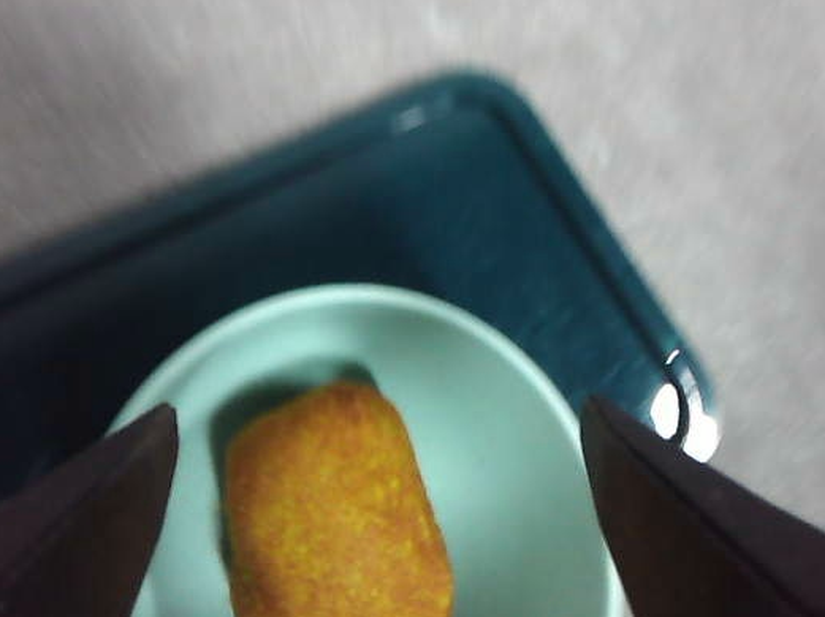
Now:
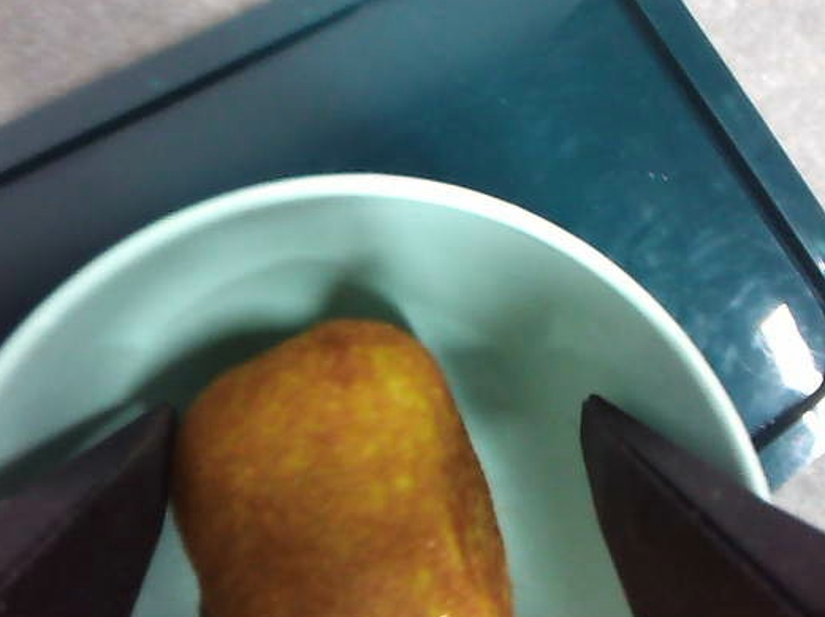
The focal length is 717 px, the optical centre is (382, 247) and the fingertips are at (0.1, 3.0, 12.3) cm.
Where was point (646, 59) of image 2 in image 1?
[542, 203]
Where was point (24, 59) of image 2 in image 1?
[82, 181]
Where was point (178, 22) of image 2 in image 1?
[202, 160]
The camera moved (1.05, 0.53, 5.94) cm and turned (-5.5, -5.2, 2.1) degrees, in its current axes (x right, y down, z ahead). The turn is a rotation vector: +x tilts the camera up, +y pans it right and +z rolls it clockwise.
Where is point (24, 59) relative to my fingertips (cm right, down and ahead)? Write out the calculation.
In image 1: (82, 181)
Lens distortion: small
Corrected for the turn = (82, 181) rotated by (5.5, 5.2, -2.1) degrees = (149, 124)
Disparity in x = 149 - 24 = 125 px
Pixels from centre = 149 - 382 = -233 px
Depth = (focal length * move right - pixels from centre * move ahead) / disparity = (717 * 1.05 - (-233) * 5.94) / 125 = (752.85 - (-1384.02)) / 125 = 2136.87 / 125 = 17.1 cm
Right of the camera = (x - centre x) * depth / focal length = (24 - 382) * 17.1 / 717 = -8.5 cm
Down from the camera = (y - centre y) * depth / focal length = (59 - 247) * 17.1 / 717 = -4.5 cm
Offset = (right, down, depth) - fingertips = (-8.5, -4.5, 17.1) - (0.1, 3.0, 12.3) = (-8.6, -7.5, 4.8) cm
Is that point where the fingertips would close? no
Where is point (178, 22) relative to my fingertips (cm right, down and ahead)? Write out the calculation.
In image 1: (202, 160)
Lens distortion: small
Corrected for the turn = (202, 160) rotated by (5.5, 5.2, -2.1) degrees = (263, 97)
Disparity in x = 263 - 178 = 85 px
Pixels from centre = 263 - 382 = -119 px
Depth = (focal length * move right - pixels from centre * move ahead) / disparity = (717 * 1.05 - (-119) * 5.94) / 85 = (752.85 - (-706.86)) / 85 = 1459.71 / 85 = 17.2 cm
Right of the camera = (x - centre x) * depth / focal length = (178 - 382) * 17.2 / 717 = -4.9 cm
Down from the camera = (y - centre y) * depth / focal length = (22 - 247) * 17.2 / 717 = -5.4 cm
Offset = (right, down, depth) - fingertips = (-4.9, -5.4, 17.2) - (0.1, 3.0, 12.3) = (-5.0, -8.4, 4.9) cm
Is that point where the fingertips would close? no
